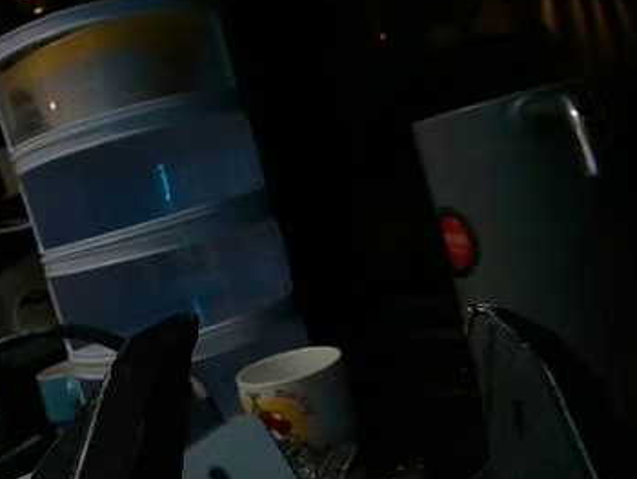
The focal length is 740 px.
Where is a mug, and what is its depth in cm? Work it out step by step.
Location: (297, 390)
Edges: (247, 410), (347, 389)
Apparent size = sqrt((347 - 247)^2 + (410 - 389)^2) = 102 px
Real size ≈ 7.7 cm
Distance = focal length * real size / apparent size = 740 * 7.7 / 102 = 55.9 cm
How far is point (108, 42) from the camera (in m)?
0.601
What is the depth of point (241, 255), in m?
0.655
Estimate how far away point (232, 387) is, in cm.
63.5
